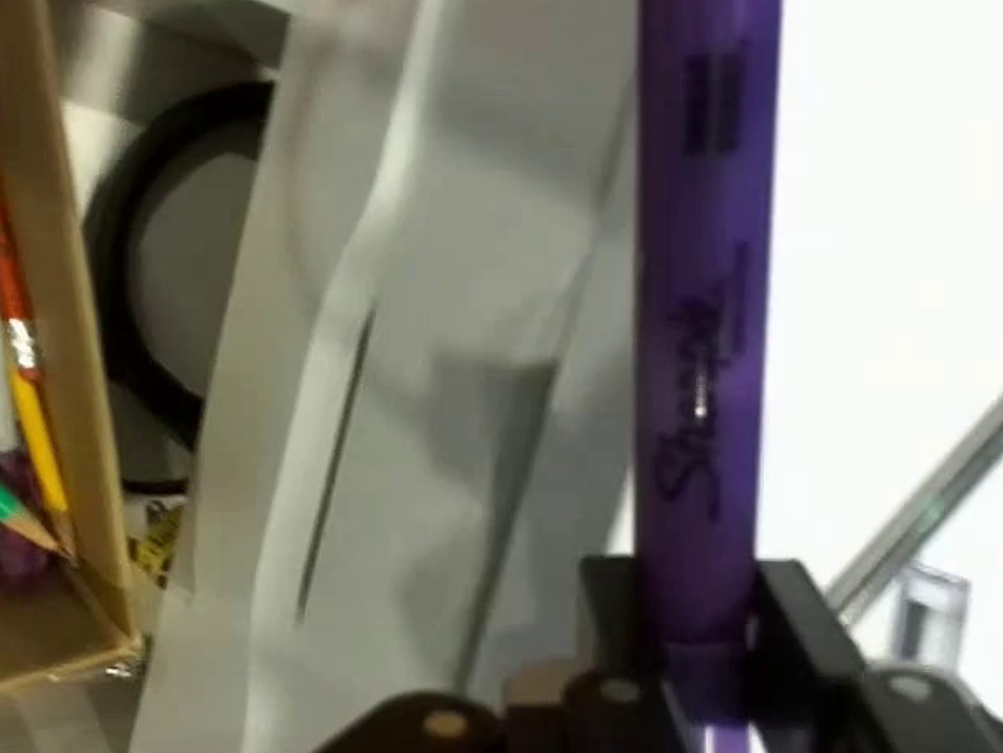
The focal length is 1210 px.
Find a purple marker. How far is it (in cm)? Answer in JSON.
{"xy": [713, 354], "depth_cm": 14.8}
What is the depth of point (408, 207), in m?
0.349
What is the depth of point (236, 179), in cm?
54.2
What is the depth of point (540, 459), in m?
0.250
